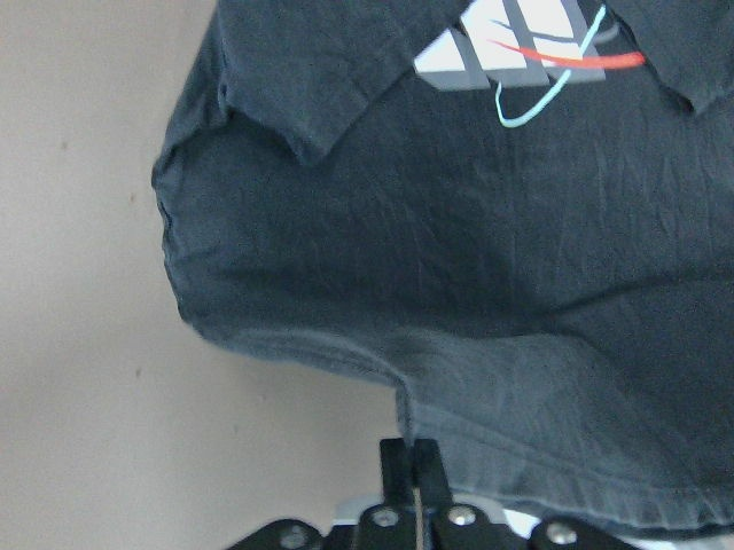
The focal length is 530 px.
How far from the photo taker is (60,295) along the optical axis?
14.07 inches

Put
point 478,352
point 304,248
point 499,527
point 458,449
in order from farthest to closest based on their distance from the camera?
point 304,248, point 478,352, point 458,449, point 499,527

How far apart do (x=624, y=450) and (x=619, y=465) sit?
0.01 m

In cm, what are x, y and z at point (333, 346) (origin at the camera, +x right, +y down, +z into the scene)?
(-1.6, 3.2, 24.6)

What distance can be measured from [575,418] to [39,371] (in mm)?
335

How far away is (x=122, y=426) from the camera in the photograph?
1.220 ft

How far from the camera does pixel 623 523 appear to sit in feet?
0.81

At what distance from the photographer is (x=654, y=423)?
29.7 centimetres

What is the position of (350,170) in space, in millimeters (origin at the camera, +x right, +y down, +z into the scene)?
(-11, -69, 342)

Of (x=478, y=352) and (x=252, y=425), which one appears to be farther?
(x=252, y=425)

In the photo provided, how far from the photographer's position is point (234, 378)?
1.210 ft

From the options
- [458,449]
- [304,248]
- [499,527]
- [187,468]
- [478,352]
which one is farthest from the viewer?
[187,468]

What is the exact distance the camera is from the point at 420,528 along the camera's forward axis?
11.5 centimetres

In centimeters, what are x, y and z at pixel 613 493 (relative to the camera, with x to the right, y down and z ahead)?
(11.7, 10.3, 25.4)

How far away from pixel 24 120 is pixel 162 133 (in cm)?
8.5

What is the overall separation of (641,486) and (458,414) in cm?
10.2

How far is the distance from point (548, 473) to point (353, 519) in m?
0.16

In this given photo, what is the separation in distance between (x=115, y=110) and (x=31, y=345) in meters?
0.17

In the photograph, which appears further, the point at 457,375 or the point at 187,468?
the point at 187,468

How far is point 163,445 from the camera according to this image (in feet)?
1.24

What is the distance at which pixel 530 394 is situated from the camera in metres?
0.27

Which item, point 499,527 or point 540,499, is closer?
point 499,527

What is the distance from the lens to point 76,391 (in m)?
0.36
